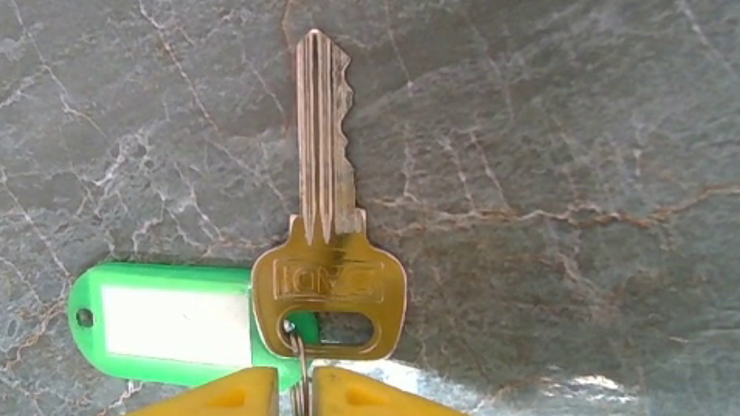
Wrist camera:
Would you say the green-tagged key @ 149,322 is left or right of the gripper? Left
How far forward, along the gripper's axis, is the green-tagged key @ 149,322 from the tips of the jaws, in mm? 19 mm
